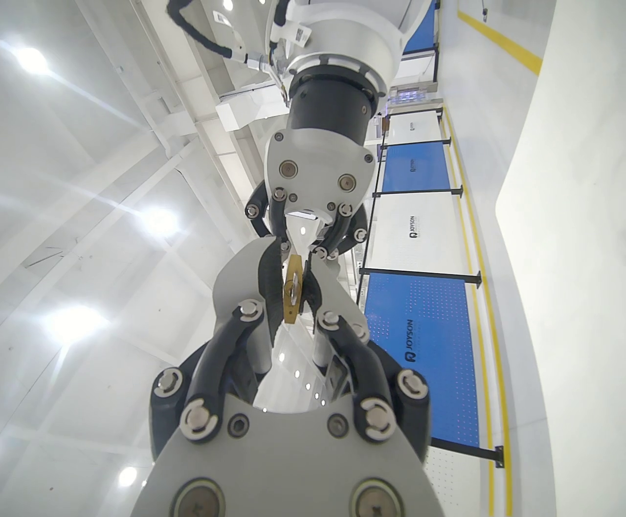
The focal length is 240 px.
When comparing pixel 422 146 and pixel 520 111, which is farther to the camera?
pixel 422 146

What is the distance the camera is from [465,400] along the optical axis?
1.67 metres

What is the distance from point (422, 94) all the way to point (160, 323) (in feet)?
33.11

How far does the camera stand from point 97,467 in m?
6.36

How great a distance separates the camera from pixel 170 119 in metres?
7.24

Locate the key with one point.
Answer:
[292, 299]

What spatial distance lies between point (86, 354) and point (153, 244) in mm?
3658

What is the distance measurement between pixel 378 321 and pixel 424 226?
1.40 meters

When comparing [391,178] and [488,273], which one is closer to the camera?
[488,273]

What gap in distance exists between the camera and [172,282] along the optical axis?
26.627 feet

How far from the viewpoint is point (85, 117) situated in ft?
18.46

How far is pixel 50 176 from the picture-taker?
530.3cm

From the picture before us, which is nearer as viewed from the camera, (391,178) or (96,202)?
(391,178)

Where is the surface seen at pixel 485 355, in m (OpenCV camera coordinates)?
(1.565, 0.777, 1.845)

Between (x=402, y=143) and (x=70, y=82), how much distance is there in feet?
25.93

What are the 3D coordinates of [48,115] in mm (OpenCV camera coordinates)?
(-5924, -3488, 4989)

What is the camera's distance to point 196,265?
28.681ft

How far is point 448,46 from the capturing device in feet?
13.22
